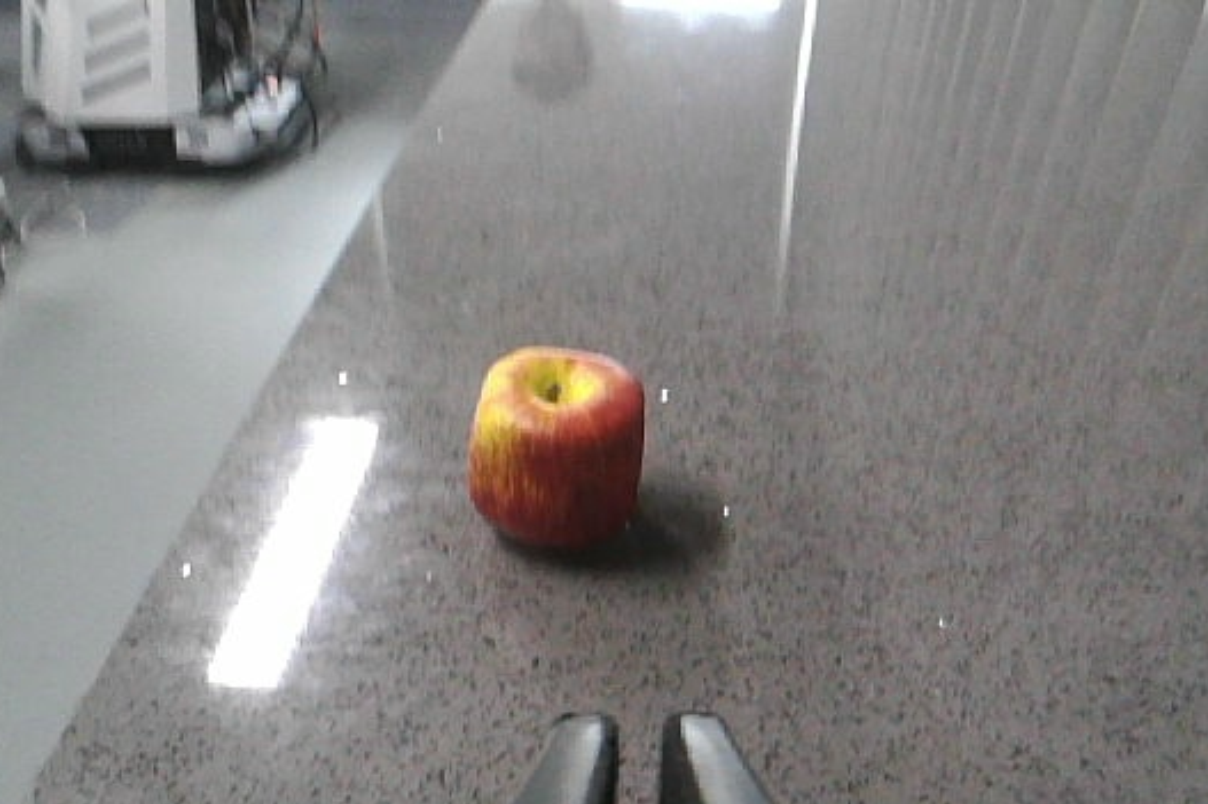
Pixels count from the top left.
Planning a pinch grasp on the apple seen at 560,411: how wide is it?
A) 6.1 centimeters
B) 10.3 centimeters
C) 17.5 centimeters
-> A) 6.1 centimeters
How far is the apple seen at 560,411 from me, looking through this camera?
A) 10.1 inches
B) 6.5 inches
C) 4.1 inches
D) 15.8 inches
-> D) 15.8 inches
